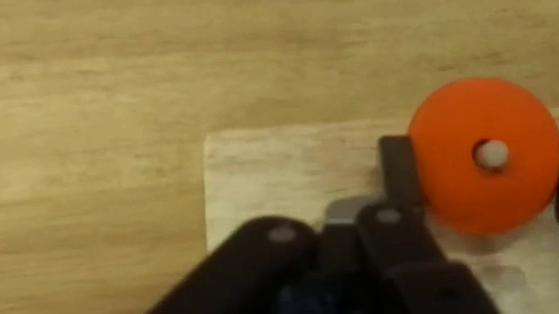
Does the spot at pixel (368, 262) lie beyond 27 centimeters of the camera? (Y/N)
N
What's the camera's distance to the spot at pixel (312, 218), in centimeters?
16.8 centimeters
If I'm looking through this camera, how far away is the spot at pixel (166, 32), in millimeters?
194 millimeters
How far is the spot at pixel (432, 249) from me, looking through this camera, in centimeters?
11.5 centimeters
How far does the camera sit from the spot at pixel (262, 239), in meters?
0.119 meters
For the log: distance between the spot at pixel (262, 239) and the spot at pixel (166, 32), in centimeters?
9.3 centimeters
